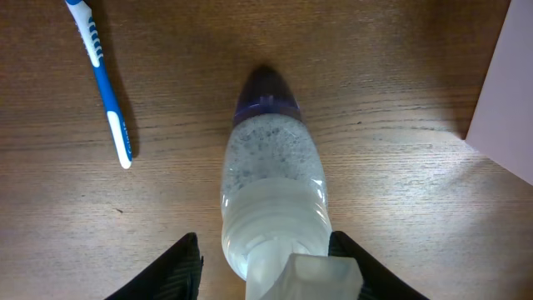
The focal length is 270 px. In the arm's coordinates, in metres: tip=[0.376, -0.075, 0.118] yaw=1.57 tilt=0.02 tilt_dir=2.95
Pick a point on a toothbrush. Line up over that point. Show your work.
Toothbrush: at (92, 37)
Spot straight below the gripper: (265, 124)
Offset right in the image ≈ -0.110 m
Offset up in the image ≈ 0.063 m
Image right, in the arm's axes = (cos(yaw), sin(yaw)) = (cos(1.57), sin(1.57)) = (0.001, 1.000)
Image up, in the arm's axes = (-sin(yaw), cos(yaw)) = (-1.000, 0.001)
Move = offset right × image right + offset up × image up = -0.110 × (0.001, 1.000) + 0.063 × (-1.000, 0.001) = (-0.063, -0.110) m
New position = tip + move = (0.376, -0.075) + (-0.063, -0.110) = (0.313, -0.185) m
Distance to move = √((-0.063)² + (-0.110)²) = 0.127 m
Lined up before moving (within 0.02 m)? 0.127 ≥ 0.02, so no
